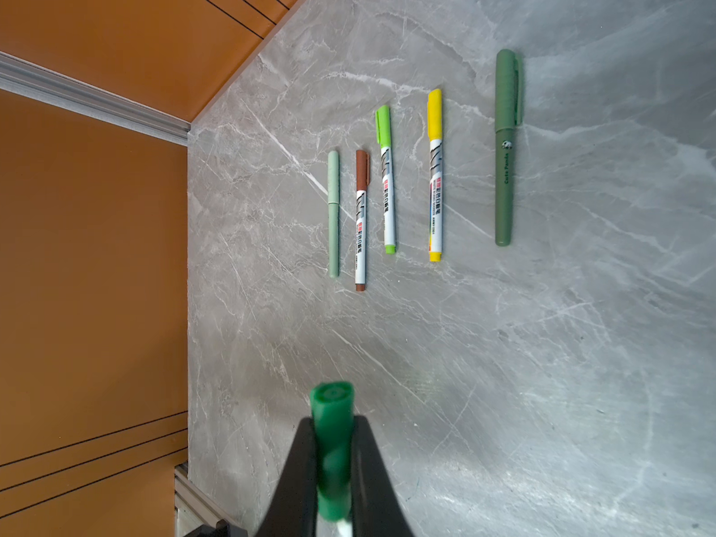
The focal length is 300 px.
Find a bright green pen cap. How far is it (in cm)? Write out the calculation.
Position in the image: (382, 114)
Endpoints: (382, 106), (384, 146)
Apparent size = √((384 - 382)² + (146 - 106)²) = 40 px
True size ≈ 3.9 cm
Distance from the camera = focal length × true size / apparent size = 300 × 3.9 / 40 = 29.2 cm
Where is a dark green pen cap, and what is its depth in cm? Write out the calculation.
Position in the image: (507, 79)
Endpoints: (508, 128), (509, 50)
Apparent size = √((509 - 508)² + (128 - 50)²) = 78 px
True size ≈ 5.6 cm
Distance from the camera = focal length × true size / apparent size = 300 × 5.6 / 78 = 21.5 cm
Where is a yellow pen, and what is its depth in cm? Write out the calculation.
Position in the image: (436, 124)
Endpoints: (434, 90), (436, 261)
Apparent size = √((436 - 434)² + (261 - 90)²) = 171 px
True size ≈ 14.3 cm
Distance from the camera = focal length × true size / apparent size = 300 × 14.3 / 171 = 25.1 cm
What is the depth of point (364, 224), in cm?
32.3
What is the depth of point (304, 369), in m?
0.38
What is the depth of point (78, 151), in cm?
59.5
